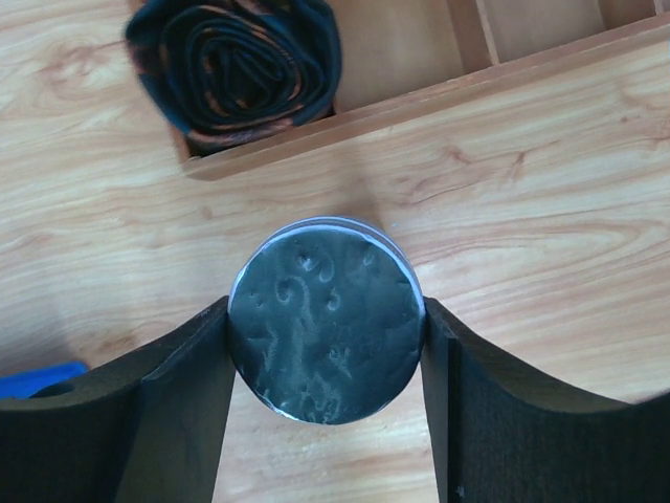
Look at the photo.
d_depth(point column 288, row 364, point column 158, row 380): 4.1 centimetres
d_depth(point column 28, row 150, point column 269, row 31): 6.9 centimetres
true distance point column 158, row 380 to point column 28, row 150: 27.8 centimetres
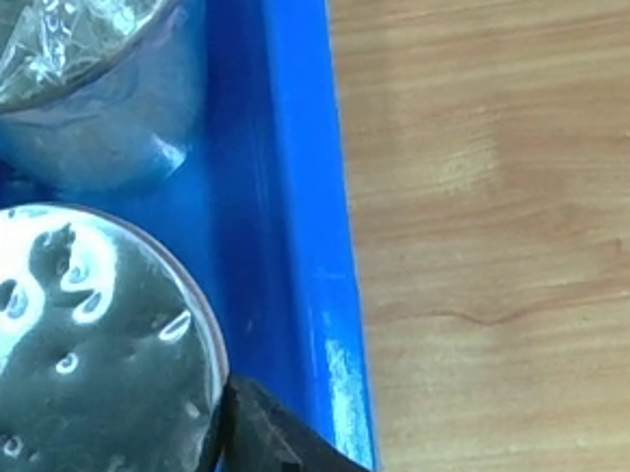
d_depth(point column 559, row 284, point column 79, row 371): 17.0 centimetres
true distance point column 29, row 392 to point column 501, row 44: 21.3 centimetres
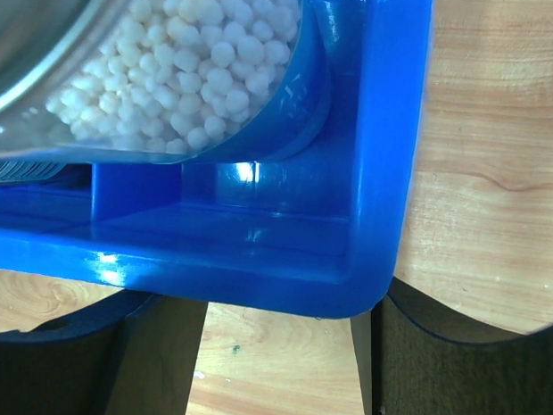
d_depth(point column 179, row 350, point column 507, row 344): 7.0 centimetres
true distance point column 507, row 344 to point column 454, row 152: 12.9 centimetres
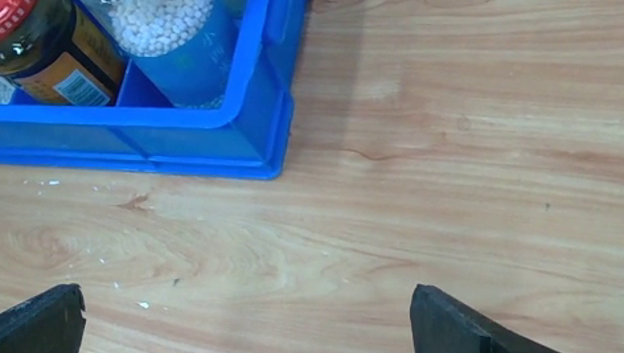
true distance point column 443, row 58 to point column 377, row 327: 16.7 centimetres
